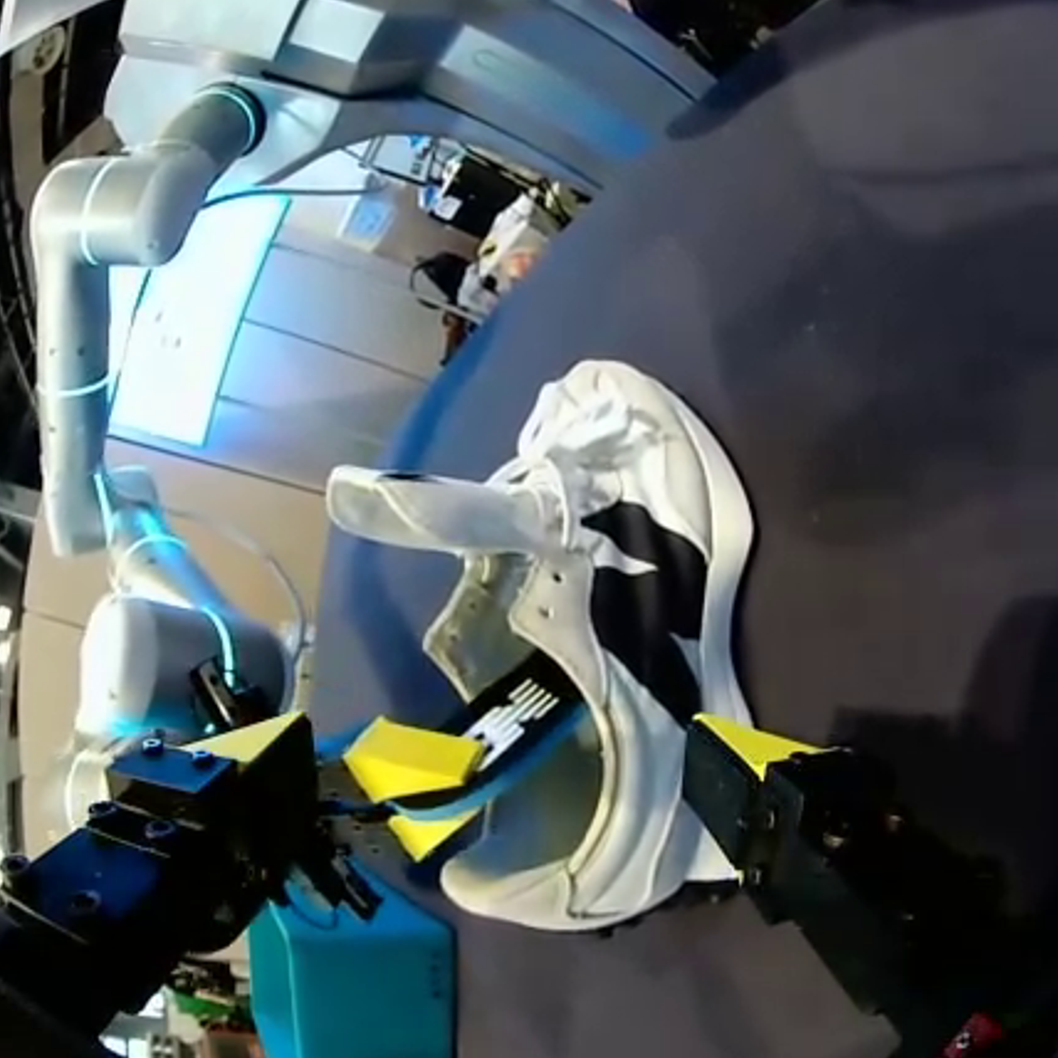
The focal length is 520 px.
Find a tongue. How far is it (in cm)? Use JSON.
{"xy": [421, 512], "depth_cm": 17.0}
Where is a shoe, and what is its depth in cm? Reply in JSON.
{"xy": [601, 545], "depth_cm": 20.1}
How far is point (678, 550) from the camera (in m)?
0.204
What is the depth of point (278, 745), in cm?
8.7
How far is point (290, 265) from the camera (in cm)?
242.7
